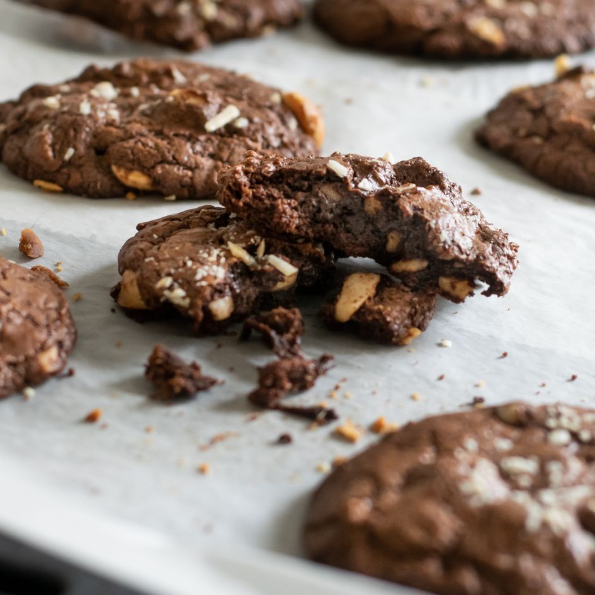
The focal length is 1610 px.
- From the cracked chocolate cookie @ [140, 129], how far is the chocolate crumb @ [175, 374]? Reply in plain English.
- About 8.6 cm apart.
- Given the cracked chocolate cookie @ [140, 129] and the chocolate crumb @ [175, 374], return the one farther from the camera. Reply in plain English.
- I think the cracked chocolate cookie.
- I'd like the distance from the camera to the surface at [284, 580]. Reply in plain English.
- It's roughly 24.7 cm from the lens.
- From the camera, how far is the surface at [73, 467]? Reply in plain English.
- The depth is 29.0 cm.
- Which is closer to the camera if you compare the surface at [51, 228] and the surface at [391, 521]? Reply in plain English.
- The surface at [391, 521] is closer.
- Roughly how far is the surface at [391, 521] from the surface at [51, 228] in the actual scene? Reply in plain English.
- Somewhere around 11.9 cm.
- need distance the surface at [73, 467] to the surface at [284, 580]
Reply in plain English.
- About 5.8 cm, straight-line.
